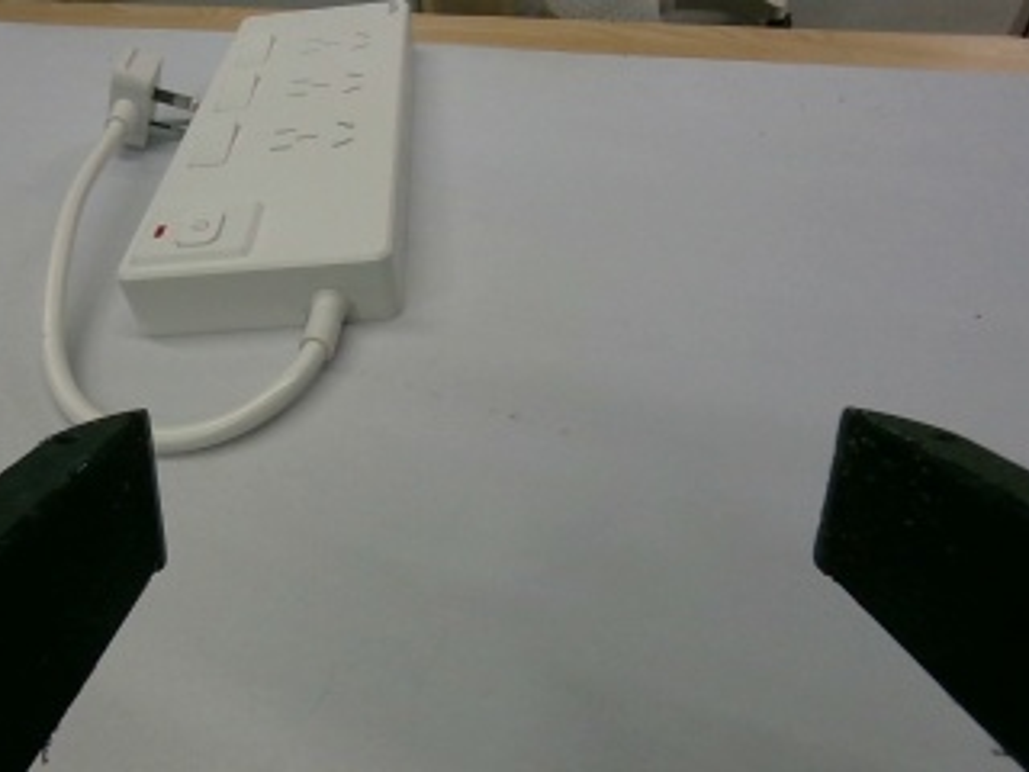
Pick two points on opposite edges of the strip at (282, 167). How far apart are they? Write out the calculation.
True span: about 8.8 cm
Edges: (168, 167), (403, 167)
Span in pixels = 403 - 168 = 235 px
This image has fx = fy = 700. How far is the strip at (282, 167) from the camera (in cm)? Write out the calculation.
Depth = focal length * true span / span in pixels = 700 * 8.8 / 235 = 26.2 cm
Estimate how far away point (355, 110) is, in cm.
27.1
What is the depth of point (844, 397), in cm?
18.3
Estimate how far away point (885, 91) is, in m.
0.29
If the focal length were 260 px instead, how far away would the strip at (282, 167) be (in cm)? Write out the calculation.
Depth = focal length * true span / span in pixels = 260 * 8.8 / 235 = 9.7 cm
